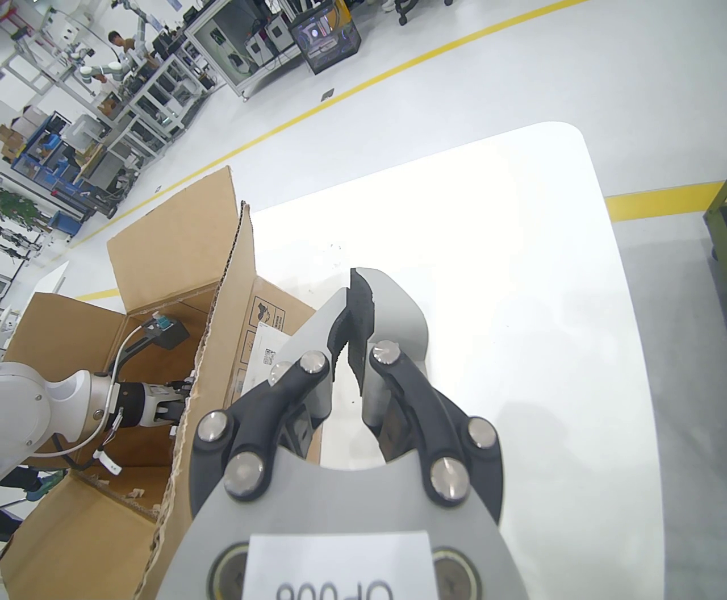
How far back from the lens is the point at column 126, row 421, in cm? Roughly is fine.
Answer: Approximately 32 cm.
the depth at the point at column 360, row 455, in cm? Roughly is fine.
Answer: About 32 cm.
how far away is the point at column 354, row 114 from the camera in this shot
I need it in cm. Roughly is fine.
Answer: I'd say 188 cm.
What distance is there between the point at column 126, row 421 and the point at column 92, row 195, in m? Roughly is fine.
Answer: Around 5.44 m.
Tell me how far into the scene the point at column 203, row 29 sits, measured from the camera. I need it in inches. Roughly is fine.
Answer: 106 in, roughly.
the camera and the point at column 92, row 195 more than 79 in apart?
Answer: yes
